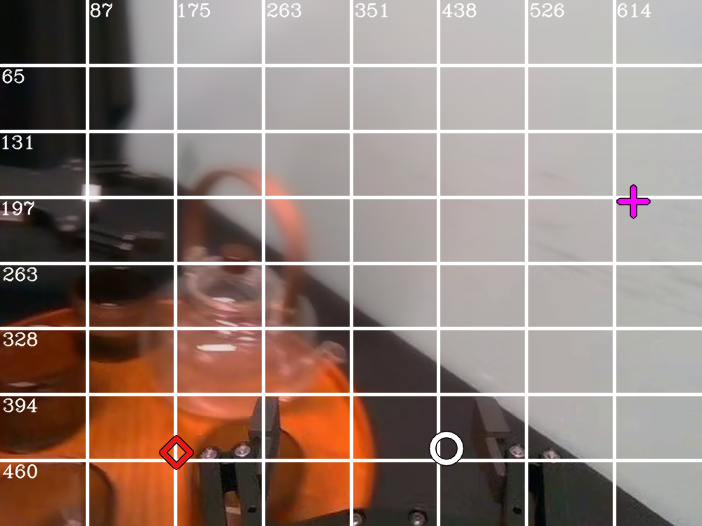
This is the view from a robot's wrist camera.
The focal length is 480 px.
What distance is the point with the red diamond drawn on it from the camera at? 13.4in
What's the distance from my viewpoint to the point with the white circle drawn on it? 15.7in
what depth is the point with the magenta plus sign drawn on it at 14.4in
